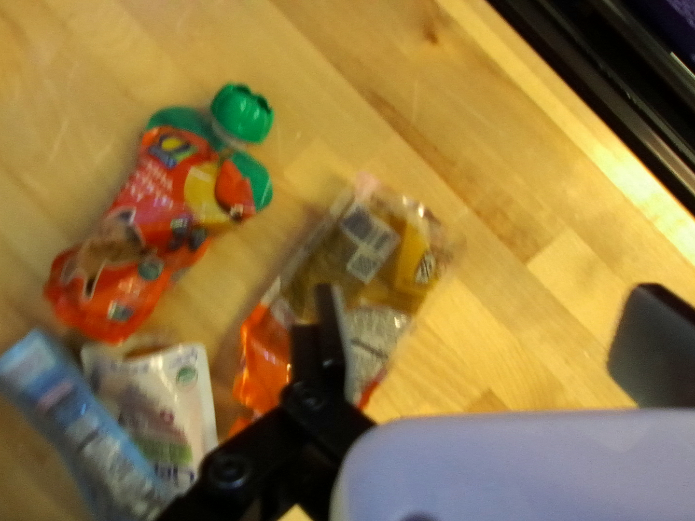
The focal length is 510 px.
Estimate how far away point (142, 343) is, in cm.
28.6
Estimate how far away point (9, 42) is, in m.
0.28
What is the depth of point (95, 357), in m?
0.27
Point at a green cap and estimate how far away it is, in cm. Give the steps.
Pixel: (241, 109)
Edges: (216, 95), (269, 130)
Apparent span = √((269 - 216)² + (130 - 95)²) = 64 px
Physical span ≈ 3.0 cm
Distance = focal length · physical span / apparent span = 510 · 3.0 / 64 = 23.9 cm
